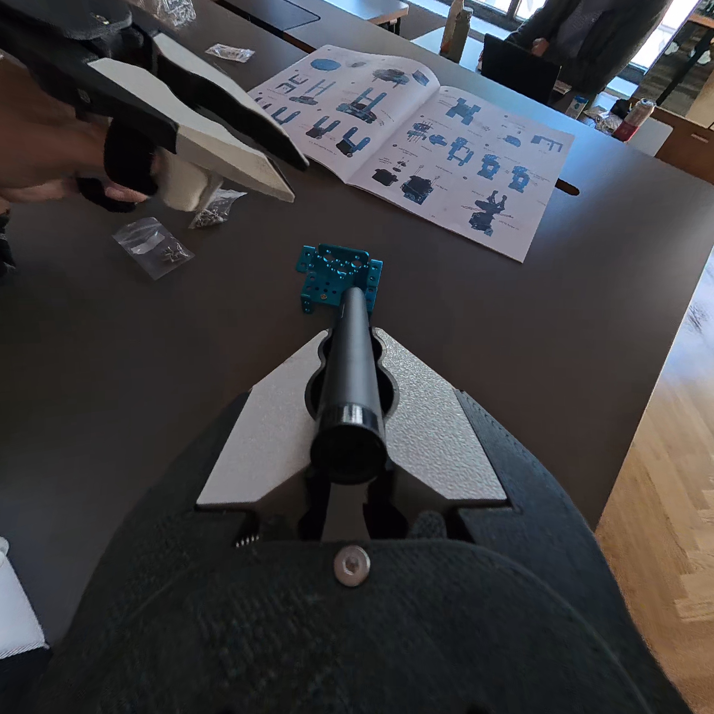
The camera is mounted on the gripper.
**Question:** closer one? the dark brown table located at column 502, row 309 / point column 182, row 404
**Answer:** point column 182, row 404

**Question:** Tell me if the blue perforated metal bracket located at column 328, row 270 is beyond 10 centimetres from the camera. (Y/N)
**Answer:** Y

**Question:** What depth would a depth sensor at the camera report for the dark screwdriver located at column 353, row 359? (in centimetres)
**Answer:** around 9.2 centimetres

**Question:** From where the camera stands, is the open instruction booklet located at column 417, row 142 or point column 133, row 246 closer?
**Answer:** point column 133, row 246

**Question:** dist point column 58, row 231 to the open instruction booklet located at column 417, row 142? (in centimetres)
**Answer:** around 39.6 centimetres

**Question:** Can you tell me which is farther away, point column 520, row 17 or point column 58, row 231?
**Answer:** point column 520, row 17

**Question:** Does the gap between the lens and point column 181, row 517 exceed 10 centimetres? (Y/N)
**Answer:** N

